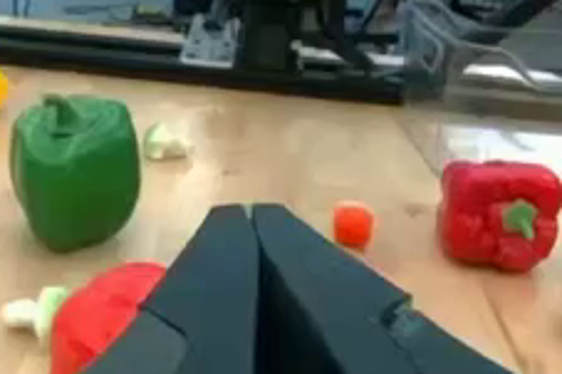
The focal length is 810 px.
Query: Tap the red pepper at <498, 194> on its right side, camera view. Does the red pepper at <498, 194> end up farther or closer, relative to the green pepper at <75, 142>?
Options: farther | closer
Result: closer
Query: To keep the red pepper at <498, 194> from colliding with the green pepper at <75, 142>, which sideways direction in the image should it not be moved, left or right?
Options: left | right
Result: left
